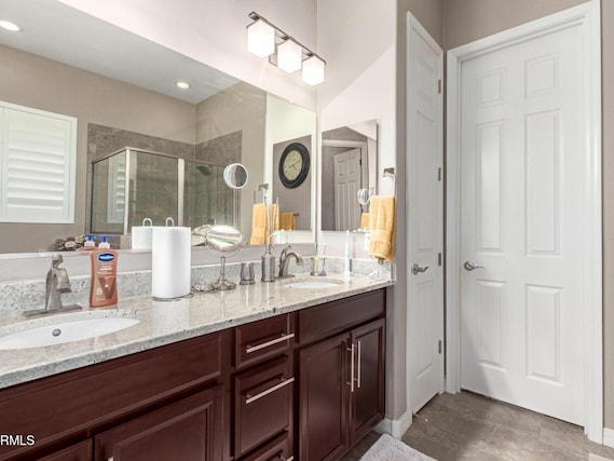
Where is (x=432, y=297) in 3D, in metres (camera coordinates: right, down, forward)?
(0.85, 0.45, 2.21)

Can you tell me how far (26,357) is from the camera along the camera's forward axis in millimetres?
683

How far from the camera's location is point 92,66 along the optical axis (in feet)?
4.09

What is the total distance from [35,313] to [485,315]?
8.11 feet

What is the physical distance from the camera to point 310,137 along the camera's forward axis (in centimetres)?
225

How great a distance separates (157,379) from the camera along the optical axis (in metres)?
0.85

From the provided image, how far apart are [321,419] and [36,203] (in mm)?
1386

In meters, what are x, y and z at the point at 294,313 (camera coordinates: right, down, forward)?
(-0.05, 0.33, 1.27)

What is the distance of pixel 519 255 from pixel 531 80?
1145mm

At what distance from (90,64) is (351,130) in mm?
1405

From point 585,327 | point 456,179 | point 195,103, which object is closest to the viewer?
point 195,103

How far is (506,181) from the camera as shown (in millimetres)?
2215

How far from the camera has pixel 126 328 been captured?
35.3 inches

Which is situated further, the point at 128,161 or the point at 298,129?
the point at 298,129

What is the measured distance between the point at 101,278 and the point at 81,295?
112 mm

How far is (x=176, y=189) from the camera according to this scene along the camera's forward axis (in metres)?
1.50

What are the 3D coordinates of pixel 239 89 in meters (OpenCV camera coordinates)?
(-0.38, -0.78, 1.79)

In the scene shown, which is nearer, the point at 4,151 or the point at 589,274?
the point at 4,151

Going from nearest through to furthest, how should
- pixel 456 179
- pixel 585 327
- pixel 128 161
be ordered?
pixel 128 161, pixel 585 327, pixel 456 179

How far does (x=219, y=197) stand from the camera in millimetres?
1684

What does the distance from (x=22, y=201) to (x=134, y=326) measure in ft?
2.08

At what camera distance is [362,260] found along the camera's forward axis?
6.62 ft

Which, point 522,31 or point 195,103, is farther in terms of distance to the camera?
point 522,31
